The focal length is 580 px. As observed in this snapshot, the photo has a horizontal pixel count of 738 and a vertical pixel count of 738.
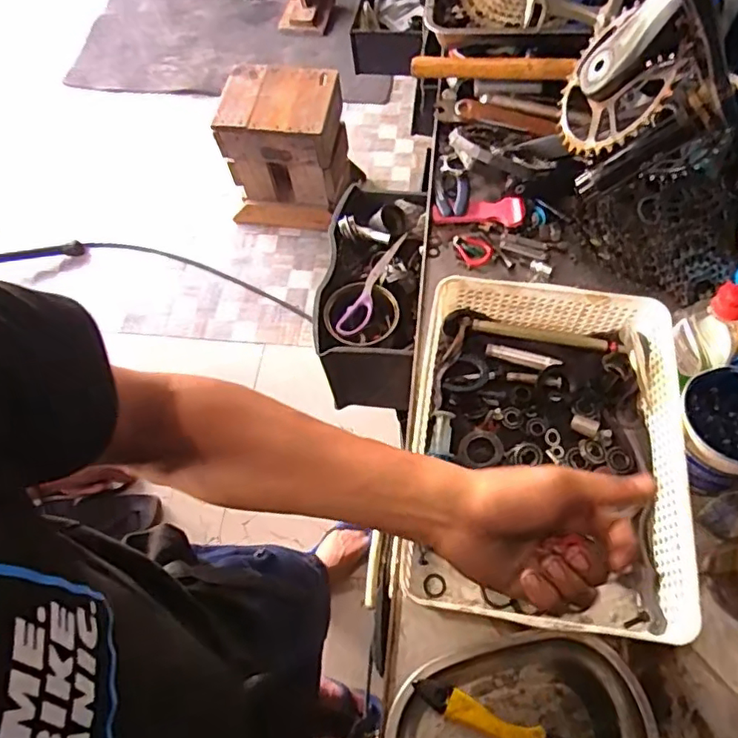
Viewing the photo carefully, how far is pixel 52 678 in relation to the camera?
0.235m

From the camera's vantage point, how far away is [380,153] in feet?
6.500

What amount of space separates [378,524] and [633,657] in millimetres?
310

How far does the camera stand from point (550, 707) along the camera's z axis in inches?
20.20

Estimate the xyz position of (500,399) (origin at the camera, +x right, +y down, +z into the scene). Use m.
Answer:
(0.146, 0.031, 0.624)

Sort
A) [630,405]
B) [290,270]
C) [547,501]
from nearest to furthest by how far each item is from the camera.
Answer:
1. [547,501]
2. [630,405]
3. [290,270]

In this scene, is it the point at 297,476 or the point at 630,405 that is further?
the point at 630,405

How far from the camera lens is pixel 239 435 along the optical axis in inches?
16.10

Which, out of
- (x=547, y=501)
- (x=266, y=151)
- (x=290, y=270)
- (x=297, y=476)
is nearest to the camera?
(x=547, y=501)

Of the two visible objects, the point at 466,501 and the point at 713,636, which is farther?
the point at 713,636

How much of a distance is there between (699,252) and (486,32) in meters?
0.433

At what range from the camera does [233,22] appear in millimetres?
2236

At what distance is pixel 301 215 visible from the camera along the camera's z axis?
1.791m

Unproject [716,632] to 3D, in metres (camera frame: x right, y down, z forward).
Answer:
(0.323, 0.242, 0.527)

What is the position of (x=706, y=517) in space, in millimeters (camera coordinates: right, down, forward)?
(335, 145, 559)

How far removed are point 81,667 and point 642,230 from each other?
69.5 centimetres

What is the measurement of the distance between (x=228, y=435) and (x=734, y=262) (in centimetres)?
62.1

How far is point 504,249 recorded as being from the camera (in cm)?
72.1

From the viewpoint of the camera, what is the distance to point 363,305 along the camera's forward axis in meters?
0.787

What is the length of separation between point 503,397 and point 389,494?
27.3 centimetres

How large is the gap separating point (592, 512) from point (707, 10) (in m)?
0.363

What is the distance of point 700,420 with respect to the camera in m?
0.583

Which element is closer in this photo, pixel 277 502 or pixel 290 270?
pixel 277 502
